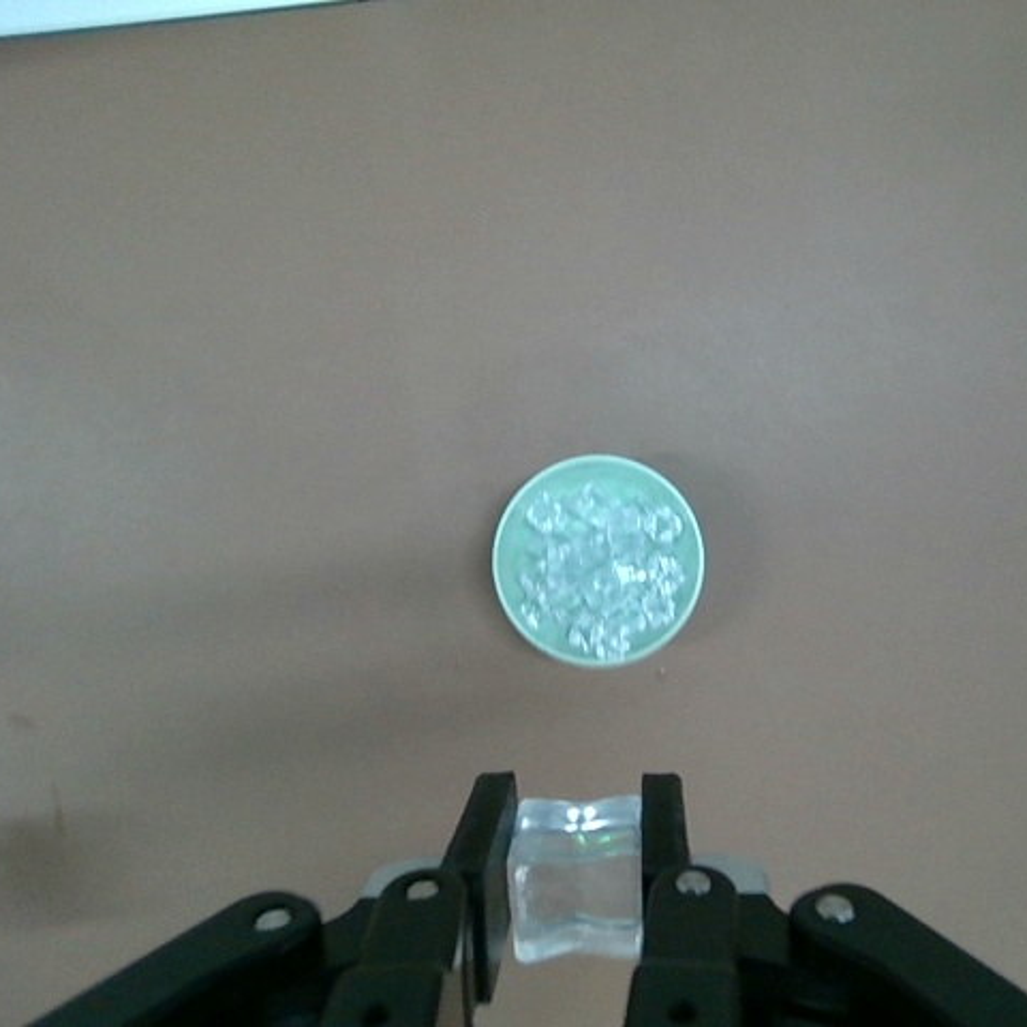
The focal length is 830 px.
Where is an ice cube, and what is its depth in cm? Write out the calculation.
Position in the image: (576, 878)
Opposite edges: (574, 801), (574, 953)
Apparent span = 953 - 801 = 152 px
Physical span ≈ 3.0 cm
Depth = focal length · physical span / apparent span = 830 · 3.0 / 152 = 16.4 cm
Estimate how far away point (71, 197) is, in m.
0.551
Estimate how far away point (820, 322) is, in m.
0.571
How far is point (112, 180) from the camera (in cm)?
55.1
